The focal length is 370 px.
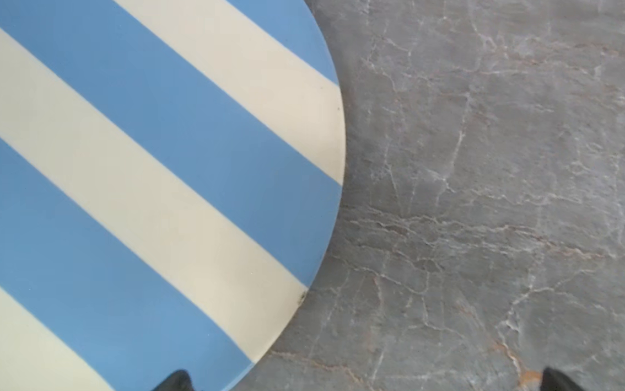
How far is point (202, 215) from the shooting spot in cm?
14.8

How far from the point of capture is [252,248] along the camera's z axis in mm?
145

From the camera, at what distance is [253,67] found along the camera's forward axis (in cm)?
15.3

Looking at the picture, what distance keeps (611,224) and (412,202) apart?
8.8 centimetres

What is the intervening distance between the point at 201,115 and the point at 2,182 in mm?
72

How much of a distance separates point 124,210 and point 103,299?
2.9 centimetres

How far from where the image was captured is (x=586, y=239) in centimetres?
14.2

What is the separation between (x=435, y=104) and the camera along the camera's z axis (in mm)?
154

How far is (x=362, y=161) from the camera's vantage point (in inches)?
6.03

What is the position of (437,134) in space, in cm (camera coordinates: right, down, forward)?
(5.4, -2.5, 15.2)

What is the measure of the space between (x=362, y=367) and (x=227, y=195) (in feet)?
0.261

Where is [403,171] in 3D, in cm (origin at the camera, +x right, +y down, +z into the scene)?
(3.9, -1.0, 15.1)

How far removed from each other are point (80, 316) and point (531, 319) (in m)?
0.168

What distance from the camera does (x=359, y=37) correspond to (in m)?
0.160

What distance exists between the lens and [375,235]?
0.148 metres

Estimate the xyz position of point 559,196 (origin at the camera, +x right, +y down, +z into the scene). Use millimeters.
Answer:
(107, 0, 145)

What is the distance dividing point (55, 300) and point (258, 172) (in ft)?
0.263

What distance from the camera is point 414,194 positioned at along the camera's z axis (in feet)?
0.490
